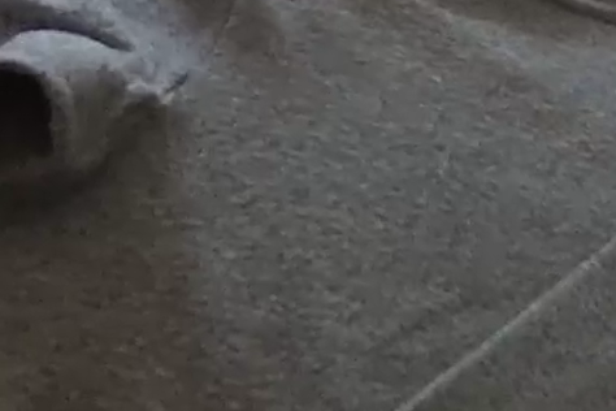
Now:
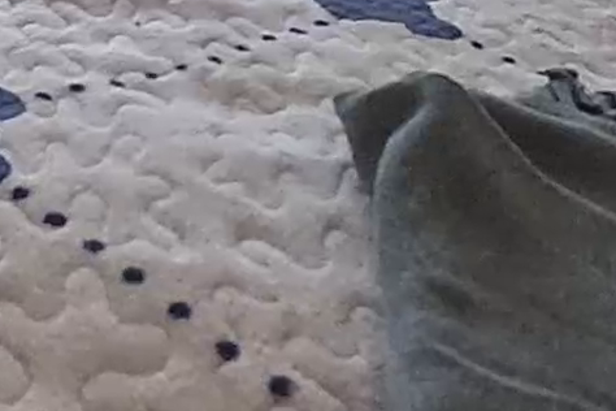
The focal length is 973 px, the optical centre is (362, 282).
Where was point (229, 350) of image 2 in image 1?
hidden
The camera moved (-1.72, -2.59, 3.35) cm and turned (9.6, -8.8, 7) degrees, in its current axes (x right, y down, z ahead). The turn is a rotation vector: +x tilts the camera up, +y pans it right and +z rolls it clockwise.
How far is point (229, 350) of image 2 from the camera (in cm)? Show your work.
Same point in image 1: hidden, so can't triangulate
Depth: about 21.1 cm
